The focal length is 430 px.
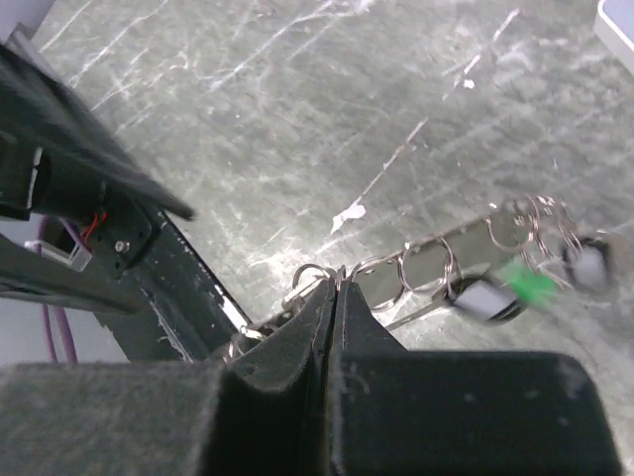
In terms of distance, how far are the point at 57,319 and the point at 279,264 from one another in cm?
27.4

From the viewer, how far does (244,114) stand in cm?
40.0

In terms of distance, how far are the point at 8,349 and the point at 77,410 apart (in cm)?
58.8

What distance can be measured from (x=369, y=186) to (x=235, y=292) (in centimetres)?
14.8

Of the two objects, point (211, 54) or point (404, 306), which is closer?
point (404, 306)

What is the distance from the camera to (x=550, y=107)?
0.277 m

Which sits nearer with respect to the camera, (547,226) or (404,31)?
(547,226)

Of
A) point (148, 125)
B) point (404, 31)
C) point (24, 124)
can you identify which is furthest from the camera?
point (148, 125)

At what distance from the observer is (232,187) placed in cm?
39.6

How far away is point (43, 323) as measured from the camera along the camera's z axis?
488 mm

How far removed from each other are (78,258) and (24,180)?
0.398 feet

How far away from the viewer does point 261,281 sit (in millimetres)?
368

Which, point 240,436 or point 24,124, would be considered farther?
point 24,124

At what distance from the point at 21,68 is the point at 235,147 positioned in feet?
0.798

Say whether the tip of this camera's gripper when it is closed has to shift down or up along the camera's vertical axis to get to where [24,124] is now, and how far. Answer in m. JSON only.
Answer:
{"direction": "up", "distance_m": 0.051}

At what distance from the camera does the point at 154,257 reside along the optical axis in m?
0.427

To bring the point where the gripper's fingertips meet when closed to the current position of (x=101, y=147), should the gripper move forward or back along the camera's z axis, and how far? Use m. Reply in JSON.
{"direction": "forward", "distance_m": 0.024}

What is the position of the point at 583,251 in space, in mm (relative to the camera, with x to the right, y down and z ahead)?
(167, 8, 253)

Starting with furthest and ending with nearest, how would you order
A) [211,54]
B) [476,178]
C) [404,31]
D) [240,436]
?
[211,54], [404,31], [476,178], [240,436]

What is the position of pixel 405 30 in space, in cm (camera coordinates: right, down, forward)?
(7.1, -16.5, 33.5)

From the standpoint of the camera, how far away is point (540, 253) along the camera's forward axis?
10.53 inches

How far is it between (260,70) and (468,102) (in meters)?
0.195

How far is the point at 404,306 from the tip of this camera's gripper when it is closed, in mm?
171

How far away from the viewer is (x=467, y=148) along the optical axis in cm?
30.0

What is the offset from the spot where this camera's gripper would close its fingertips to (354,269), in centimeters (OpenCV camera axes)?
(2.0, 0.6, 17.7)

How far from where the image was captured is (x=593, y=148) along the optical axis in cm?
26.1

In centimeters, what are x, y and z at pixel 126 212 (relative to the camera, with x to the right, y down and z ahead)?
(-18.6, -2.5, 44.0)
